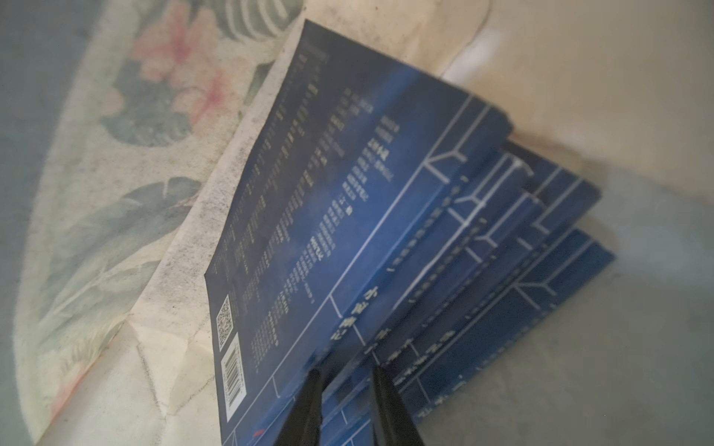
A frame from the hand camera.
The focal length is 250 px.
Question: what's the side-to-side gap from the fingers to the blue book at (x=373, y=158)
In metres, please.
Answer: right 0.007 m

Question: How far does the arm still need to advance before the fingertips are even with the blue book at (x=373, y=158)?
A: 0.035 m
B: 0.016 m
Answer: B

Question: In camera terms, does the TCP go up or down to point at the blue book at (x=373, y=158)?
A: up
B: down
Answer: A

